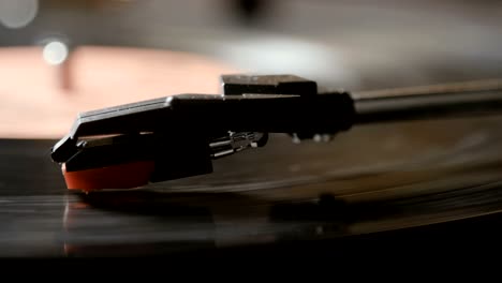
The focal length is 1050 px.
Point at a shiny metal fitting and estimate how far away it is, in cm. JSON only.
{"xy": [235, 143], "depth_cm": 23.0}
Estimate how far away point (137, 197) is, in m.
0.226
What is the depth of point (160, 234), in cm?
20.2
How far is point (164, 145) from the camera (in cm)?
22.0
